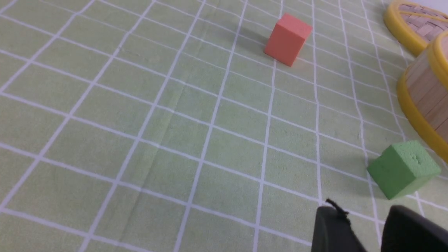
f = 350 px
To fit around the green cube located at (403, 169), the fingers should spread 1.9in.
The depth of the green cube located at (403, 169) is 11.0in.
